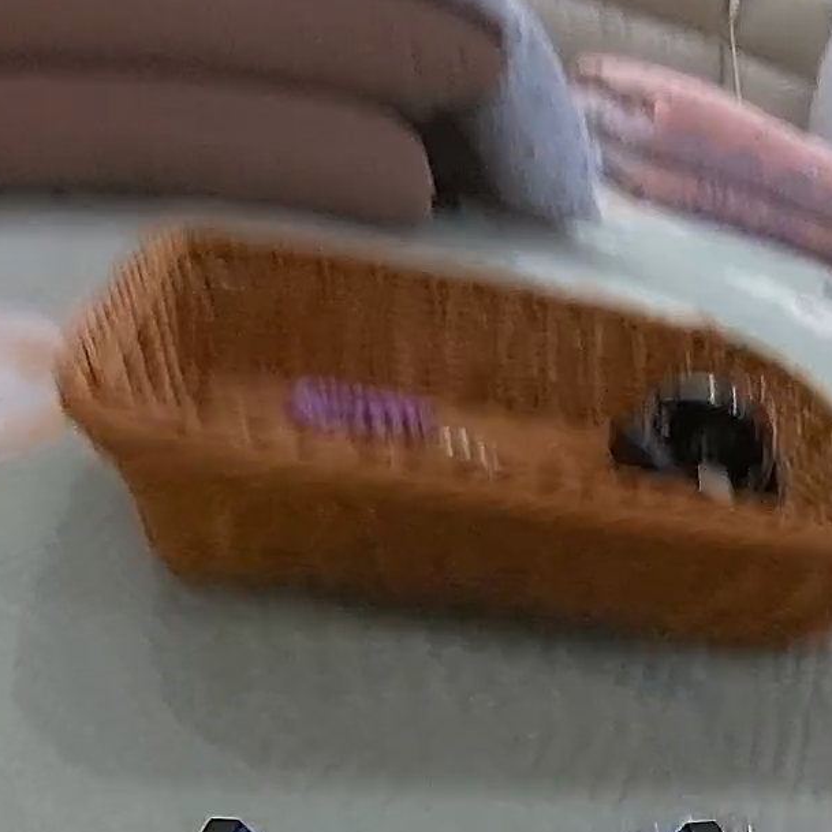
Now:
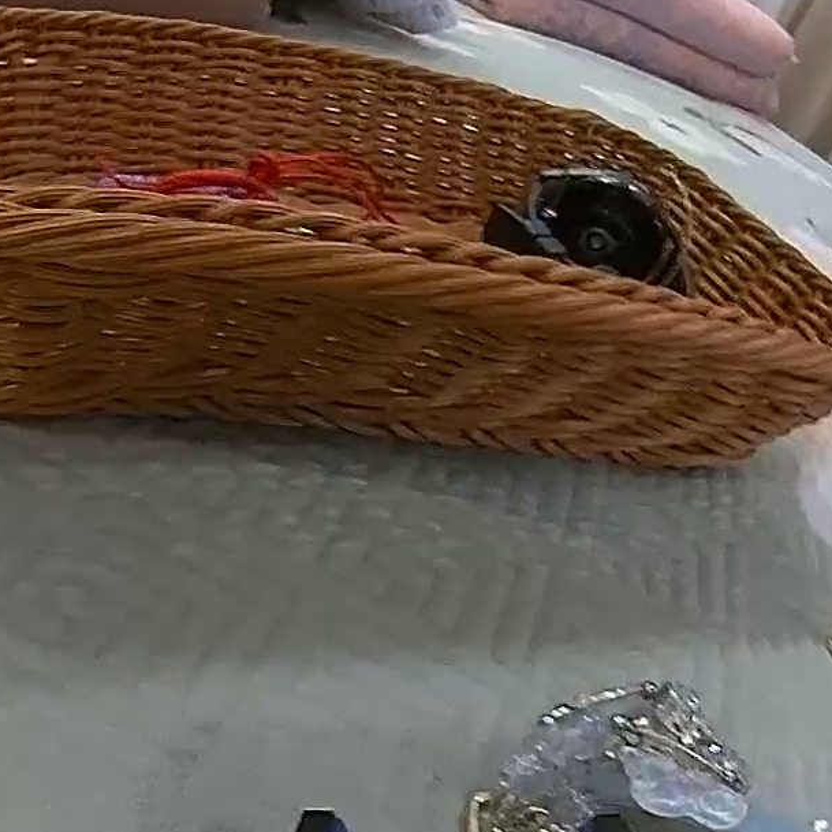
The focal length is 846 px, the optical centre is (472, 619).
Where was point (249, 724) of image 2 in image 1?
[395, 830]
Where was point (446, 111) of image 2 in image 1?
[581, 334]
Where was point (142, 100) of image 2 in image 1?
[322, 318]
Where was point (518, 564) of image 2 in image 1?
[619, 725]
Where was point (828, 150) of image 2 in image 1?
out of view
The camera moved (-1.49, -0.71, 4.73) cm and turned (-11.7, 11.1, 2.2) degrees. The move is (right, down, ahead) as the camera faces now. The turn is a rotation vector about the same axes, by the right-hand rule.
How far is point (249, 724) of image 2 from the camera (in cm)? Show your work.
In image 1: (395, 830)
Lens distortion: small
Without the rotation = (395, 830) rotated by (11.7, -11.1, -2.2) degrees = (234, 663)
Shift in y = 663 − 724 = -61 px
Pixels from centre = 663 − 619 = 44 px
Depth = (focal length × move down − pixels from centre × move ahead) / shift = (846 × (-0.71) − 44 × 4.73) / (-61) = (-600.66 − 208.12) / (-61) = -808.78 / (-61) = 13.3 cm
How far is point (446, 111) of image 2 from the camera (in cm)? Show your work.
In image 1: (581, 334)
Lens distortion: too large to triangulate
Estimated depth ≈ 27.9 cm
